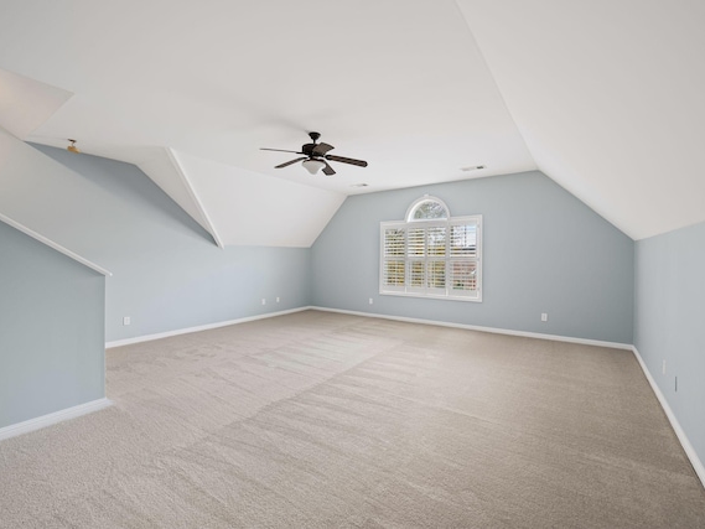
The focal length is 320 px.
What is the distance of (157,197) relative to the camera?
17.0ft

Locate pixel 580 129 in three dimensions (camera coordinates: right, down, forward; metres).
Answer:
(1.54, -0.91, 2.13)

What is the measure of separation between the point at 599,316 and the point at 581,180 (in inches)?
92.6

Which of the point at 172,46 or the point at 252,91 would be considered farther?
the point at 252,91

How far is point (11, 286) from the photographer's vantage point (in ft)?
8.22

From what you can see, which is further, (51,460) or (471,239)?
(471,239)

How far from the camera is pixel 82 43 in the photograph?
7.02ft

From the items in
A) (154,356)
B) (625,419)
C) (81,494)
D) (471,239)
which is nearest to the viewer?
(81,494)

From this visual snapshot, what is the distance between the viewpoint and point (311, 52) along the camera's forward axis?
2.15m

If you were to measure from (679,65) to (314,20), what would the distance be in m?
1.71

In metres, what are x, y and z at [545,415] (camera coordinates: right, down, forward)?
(1.63, 1.27, 2.65)

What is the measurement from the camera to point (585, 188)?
3585mm

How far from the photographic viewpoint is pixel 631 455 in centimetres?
210

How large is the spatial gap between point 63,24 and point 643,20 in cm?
286

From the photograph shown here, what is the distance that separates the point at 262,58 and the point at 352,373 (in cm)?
308

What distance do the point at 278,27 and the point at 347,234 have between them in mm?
5437

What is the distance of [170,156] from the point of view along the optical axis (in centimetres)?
433

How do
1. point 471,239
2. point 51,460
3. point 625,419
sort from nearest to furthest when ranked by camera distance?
point 51,460
point 625,419
point 471,239

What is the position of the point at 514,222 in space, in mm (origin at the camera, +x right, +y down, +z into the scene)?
(2680, -692, 5214)

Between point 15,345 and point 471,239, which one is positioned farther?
point 471,239

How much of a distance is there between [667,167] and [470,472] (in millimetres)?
2072

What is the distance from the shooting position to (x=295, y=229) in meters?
7.07

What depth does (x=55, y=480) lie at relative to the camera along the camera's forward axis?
197cm
